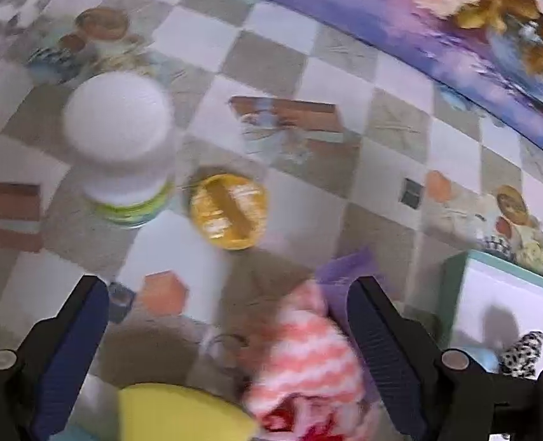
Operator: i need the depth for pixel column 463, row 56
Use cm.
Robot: 34.0 centimetres
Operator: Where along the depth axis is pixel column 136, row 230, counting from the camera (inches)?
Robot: 9.8 inches
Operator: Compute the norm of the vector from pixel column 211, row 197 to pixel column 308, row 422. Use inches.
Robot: 6.1 inches
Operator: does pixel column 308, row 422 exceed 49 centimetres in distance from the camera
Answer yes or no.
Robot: no
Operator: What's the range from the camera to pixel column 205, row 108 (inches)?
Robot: 11.4 inches
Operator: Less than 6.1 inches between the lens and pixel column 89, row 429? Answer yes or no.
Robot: no
